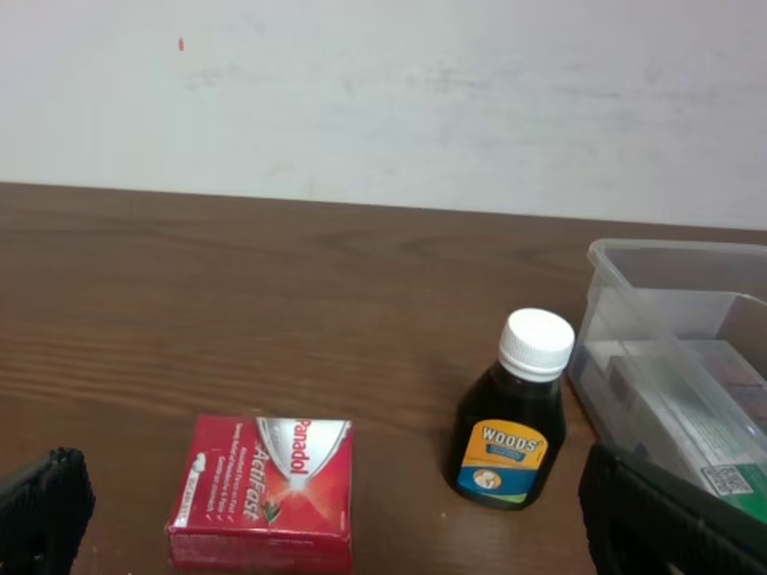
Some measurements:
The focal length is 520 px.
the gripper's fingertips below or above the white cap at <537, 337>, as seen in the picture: below
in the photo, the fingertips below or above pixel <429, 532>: above
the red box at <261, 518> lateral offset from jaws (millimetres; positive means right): -28
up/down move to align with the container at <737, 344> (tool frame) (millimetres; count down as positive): +120
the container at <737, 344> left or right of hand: right
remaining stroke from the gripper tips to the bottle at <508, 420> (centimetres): 12.3
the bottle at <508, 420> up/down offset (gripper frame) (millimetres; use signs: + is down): +92
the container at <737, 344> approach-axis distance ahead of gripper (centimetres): 23.5
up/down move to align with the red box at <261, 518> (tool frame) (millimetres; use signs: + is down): +127
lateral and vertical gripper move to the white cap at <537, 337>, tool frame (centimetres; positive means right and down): +9.5, +4.8
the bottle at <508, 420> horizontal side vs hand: right
